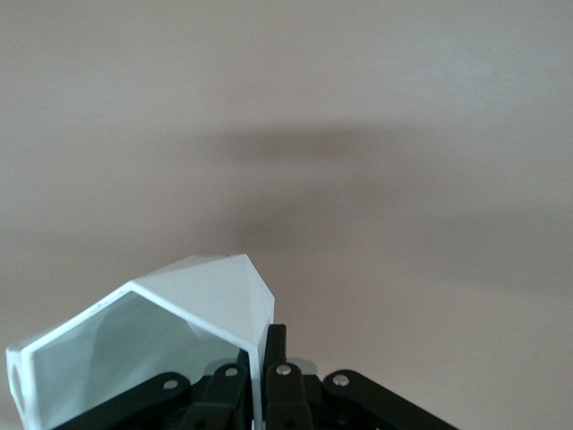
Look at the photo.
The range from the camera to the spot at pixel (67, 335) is 14.6 cm.
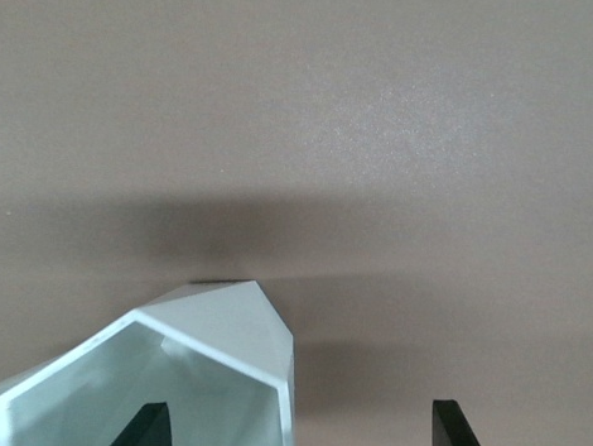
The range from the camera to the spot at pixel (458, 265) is 21.4 cm.
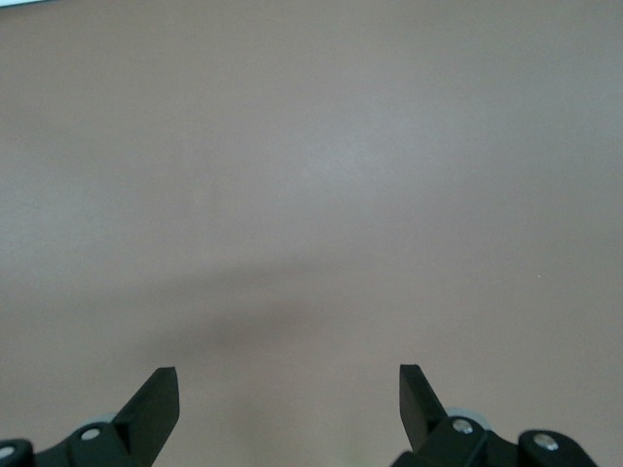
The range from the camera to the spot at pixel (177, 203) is 62.9 cm.
